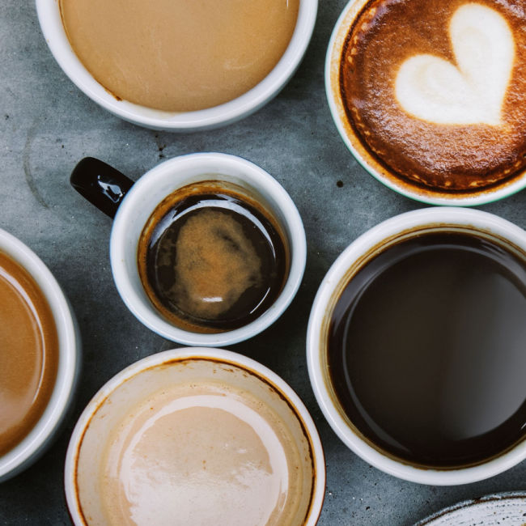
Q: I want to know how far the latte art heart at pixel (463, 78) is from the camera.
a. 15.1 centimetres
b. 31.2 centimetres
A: b
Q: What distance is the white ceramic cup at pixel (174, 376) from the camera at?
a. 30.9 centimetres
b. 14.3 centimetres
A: a
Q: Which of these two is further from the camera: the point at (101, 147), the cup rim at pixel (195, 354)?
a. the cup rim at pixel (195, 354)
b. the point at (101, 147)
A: b
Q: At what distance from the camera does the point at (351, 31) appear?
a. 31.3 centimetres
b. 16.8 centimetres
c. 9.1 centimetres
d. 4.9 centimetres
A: a
